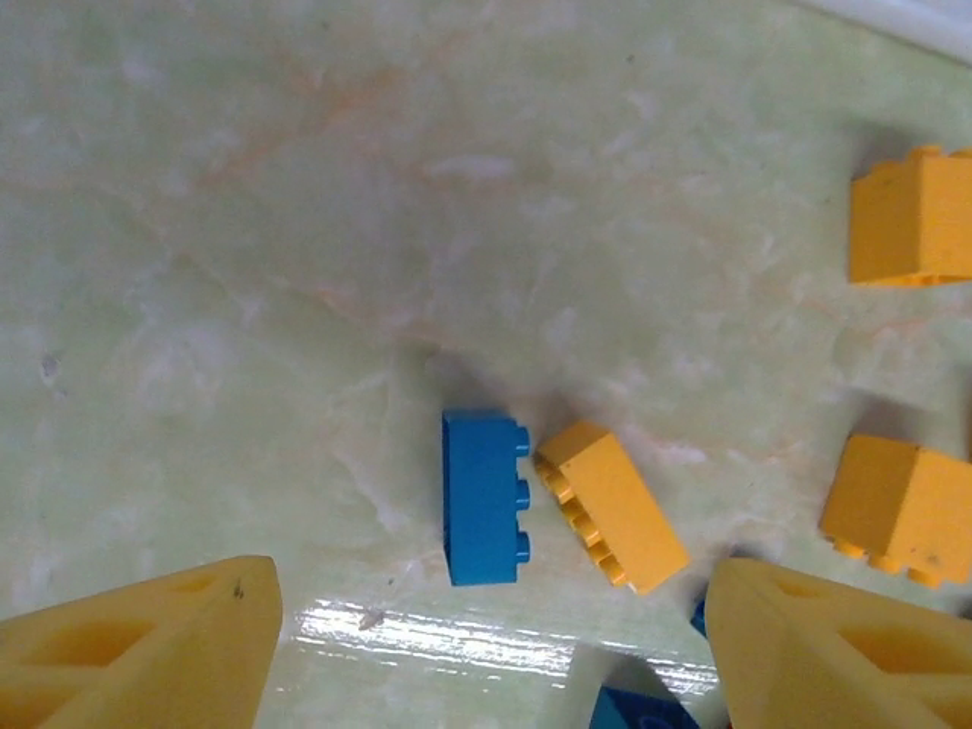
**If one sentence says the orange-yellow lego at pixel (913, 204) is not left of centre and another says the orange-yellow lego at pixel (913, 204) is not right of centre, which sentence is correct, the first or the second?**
The first

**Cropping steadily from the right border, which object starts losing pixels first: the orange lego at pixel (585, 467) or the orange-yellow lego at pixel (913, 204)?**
The orange-yellow lego

